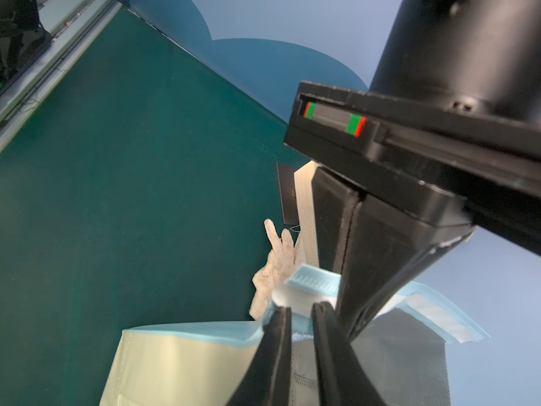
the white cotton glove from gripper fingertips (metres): 0.35
